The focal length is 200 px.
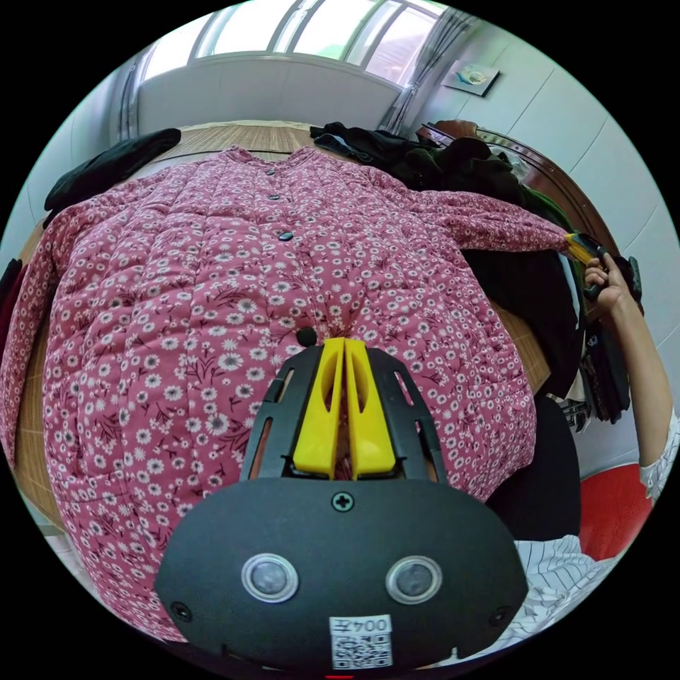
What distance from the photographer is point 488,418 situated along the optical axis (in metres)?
0.17

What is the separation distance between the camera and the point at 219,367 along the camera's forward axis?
111 millimetres

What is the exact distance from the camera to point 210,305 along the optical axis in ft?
0.41

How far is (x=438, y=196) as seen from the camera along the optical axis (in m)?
0.32

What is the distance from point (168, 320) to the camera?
108 mm

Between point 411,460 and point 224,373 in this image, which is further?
point 224,373

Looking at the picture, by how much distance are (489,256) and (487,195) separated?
0.17m

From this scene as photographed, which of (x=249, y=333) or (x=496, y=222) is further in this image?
(x=496, y=222)

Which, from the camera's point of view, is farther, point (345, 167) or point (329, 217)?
point (345, 167)

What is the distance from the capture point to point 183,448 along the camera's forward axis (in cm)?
8.3

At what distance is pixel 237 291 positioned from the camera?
0.14 m

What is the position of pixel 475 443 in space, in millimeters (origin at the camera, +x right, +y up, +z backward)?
(126, -91, -153)

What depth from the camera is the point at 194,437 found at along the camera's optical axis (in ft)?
0.29

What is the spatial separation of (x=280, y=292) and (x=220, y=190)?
0.21 metres

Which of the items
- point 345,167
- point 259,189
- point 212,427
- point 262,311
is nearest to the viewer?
point 212,427

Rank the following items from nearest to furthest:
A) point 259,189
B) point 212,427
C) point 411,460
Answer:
point 411,460
point 212,427
point 259,189

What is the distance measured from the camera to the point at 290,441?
6.6 centimetres

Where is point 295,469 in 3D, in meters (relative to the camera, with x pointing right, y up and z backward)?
(-0.017, -0.043, -0.062)

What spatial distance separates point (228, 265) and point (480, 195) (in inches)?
19.62

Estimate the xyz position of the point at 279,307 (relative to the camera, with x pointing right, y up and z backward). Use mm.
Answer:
(-49, 30, -145)

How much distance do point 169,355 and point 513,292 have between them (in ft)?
1.93

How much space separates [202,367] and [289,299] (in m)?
0.08

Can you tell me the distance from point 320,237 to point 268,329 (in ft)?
0.41
